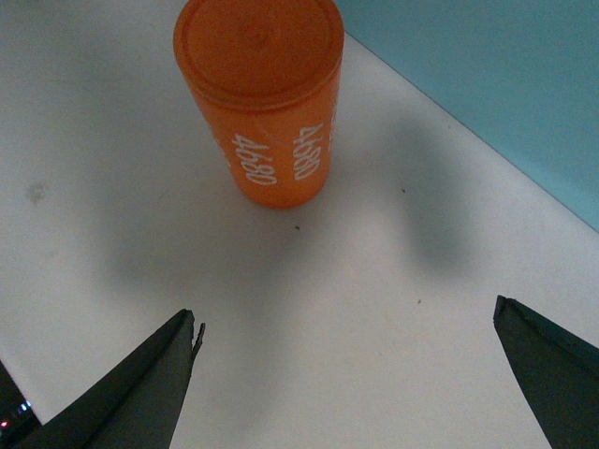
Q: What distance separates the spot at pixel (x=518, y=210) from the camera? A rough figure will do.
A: 172 mm
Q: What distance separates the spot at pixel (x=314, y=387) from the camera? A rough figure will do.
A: 153 mm
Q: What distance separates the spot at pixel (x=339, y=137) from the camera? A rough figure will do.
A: 184 mm
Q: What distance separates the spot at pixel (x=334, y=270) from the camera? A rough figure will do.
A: 166 mm
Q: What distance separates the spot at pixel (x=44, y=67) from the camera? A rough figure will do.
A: 189 mm
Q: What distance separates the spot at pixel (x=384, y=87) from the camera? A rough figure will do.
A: 191 mm
